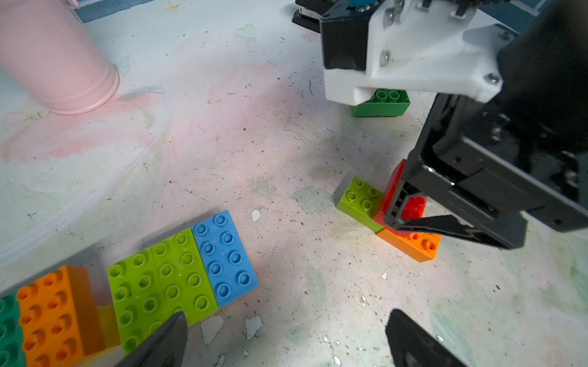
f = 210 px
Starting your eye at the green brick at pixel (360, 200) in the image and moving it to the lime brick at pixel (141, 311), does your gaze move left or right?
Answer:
left
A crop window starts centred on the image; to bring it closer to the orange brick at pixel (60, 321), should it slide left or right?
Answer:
left
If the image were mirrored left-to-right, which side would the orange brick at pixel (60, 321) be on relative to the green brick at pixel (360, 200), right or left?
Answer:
right
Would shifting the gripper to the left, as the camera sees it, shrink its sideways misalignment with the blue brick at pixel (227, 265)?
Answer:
yes
